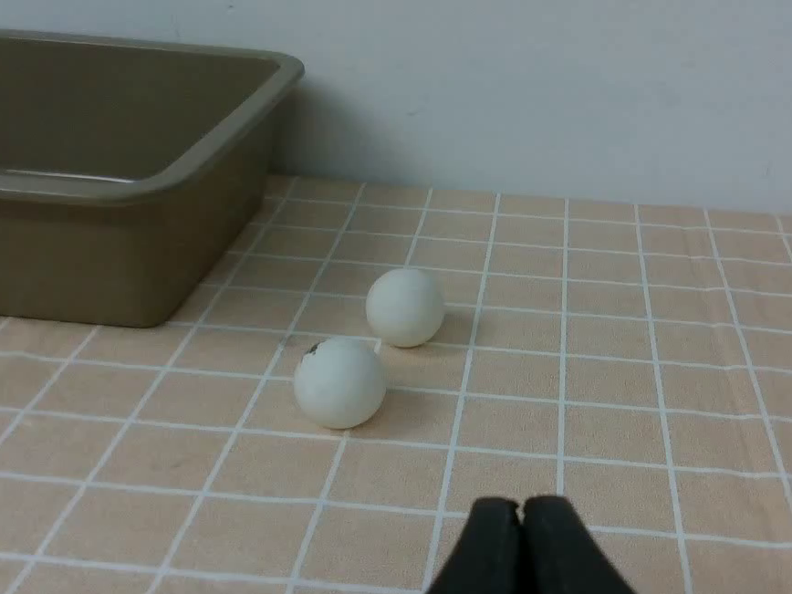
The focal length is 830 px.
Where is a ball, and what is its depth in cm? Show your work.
Location: (340, 381)
Opposite edges: (294, 383), (385, 383)
Size in pixels = 385 - 294 = 91 px
Physical size ~ 3.9 cm
Depth = focal length * physical size / size in pixels = 830 * 3.9 / 91 = 35.6 cm
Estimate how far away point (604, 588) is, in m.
0.088
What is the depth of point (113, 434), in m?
0.363
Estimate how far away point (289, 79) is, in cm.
49.4
